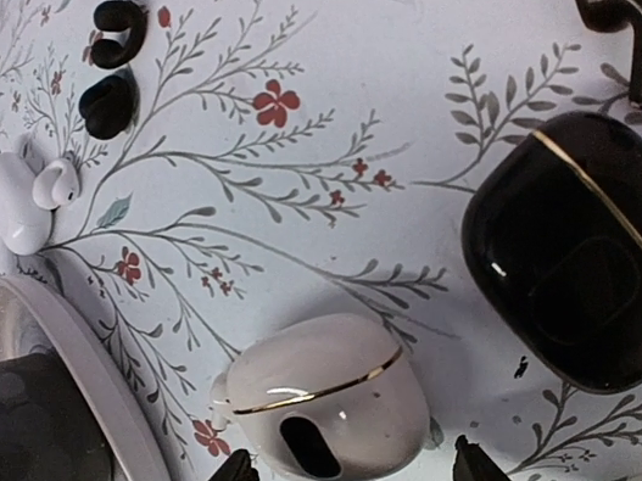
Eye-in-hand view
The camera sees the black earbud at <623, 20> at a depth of 6 centimeters.
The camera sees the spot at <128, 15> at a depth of 12 centimeters.
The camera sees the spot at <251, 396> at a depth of 9 centimeters.
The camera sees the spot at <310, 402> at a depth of 8 centimeters.
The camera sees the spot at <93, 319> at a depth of 17 centimeters.
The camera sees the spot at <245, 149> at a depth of 12 centimeters.
